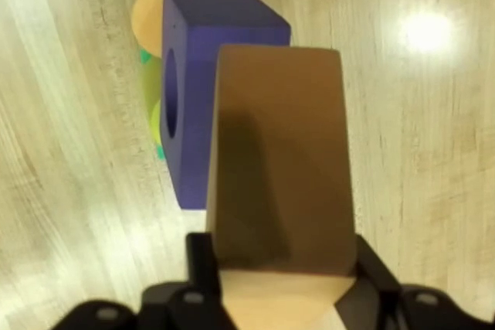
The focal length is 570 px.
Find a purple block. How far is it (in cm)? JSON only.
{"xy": [215, 16], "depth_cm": 20.1}
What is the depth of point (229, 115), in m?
0.167
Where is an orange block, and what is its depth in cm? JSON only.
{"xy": [279, 199], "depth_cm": 15.7}
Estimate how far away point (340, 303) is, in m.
0.164
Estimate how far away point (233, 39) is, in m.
0.192
